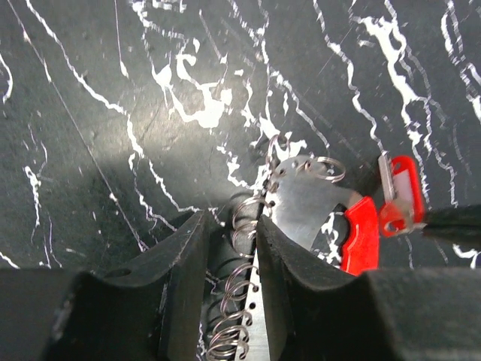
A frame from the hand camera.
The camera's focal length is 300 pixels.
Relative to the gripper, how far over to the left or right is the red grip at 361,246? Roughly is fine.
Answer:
Something like 8 centimetres right.
